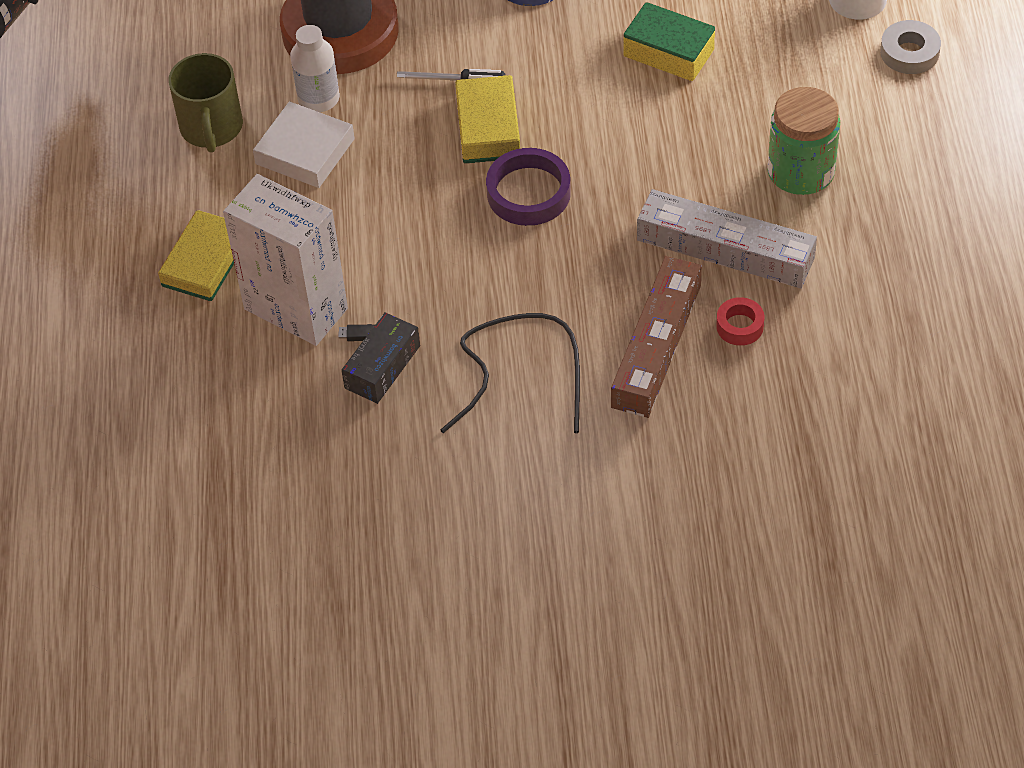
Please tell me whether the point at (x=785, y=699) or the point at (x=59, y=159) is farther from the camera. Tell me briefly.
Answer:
Looks like the point at (x=59, y=159).
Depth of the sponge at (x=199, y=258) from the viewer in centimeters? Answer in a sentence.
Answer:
The sponge at (x=199, y=258) sits about 263 centimeters away.
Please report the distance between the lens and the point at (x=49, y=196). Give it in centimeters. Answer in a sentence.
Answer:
Its depth is about 272 centimeters.
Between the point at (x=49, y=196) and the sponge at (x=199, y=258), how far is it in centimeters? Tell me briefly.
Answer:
22 centimeters
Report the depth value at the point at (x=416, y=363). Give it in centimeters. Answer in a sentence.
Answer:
It's roughly 256 centimeters from the lens.
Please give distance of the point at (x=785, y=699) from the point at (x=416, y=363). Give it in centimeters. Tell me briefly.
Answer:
Close to 56 centimeters.
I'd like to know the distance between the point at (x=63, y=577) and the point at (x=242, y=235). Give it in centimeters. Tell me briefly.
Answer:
Approximately 40 centimeters.
